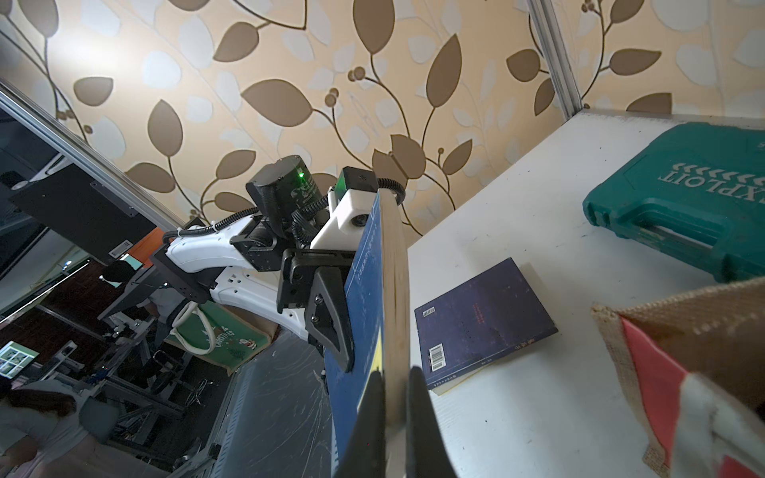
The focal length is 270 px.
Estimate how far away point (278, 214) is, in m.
0.300
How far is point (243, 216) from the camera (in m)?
0.376
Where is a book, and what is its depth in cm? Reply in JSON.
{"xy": [490, 317], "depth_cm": 42.7}
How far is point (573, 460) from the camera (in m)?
0.288
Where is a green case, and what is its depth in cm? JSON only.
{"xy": [683, 198], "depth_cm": 33.7}
